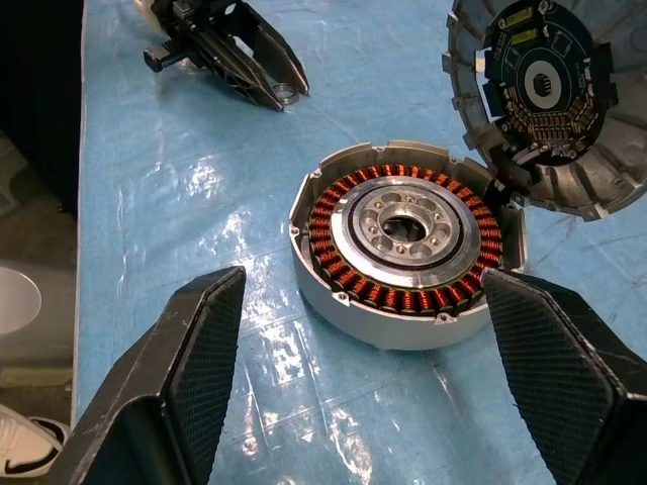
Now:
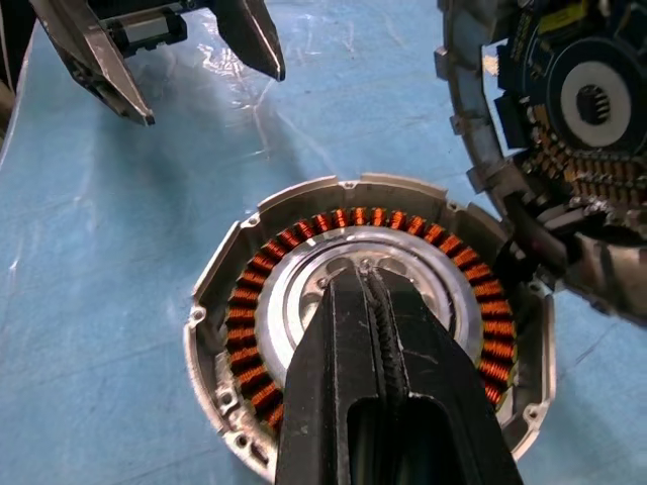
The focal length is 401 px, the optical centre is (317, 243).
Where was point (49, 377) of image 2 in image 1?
[168, 283]
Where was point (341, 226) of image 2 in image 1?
[376, 177]
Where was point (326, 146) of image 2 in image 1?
[349, 125]
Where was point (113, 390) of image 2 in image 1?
hidden
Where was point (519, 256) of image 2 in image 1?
[500, 188]
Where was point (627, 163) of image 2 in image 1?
[561, 116]
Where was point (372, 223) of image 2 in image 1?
[398, 174]
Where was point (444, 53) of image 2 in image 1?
[449, 55]
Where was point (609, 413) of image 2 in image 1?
hidden
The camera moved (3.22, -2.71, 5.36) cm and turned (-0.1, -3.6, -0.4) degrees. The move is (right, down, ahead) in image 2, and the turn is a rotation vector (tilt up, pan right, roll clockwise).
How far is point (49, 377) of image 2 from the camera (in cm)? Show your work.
Same point in image 1: (168, 283)
Lens distortion: small
With the camera's turn undone = (168, 283) rotated by (0.1, 3.6, 0.4) degrees = (196, 281)
Shift in x = 196 - 49 = 147 px
Pixels from centre = 196 - 317 = -121 px
Depth = (focal length · move right - pixels from centre · move ahead) / shift = (401 · 3.22 - (-121) · 5.36) / 147 = (1291.22 - (-648.56)) / 147 = 1939.78 / 147 = 13.2 cm
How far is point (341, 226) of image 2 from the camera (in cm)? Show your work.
Same point in image 1: (376, 177)
Lens distortion: small
With the camera's turn undone = (376, 177) rotated by (0.1, 3.6, 0.4) degrees = (403, 176)
Shift in x = 403 - 341 = 62 px
Pixels from centre = 403 - 317 = 86 px
Depth = (focal length · move right - pixels from centre · move ahead) / shift = (401 · 3.22 - 86 · 5.36) / 62 = (1291.22 - 460.96) / 62 = 830.26 / 62 = 13.4 cm
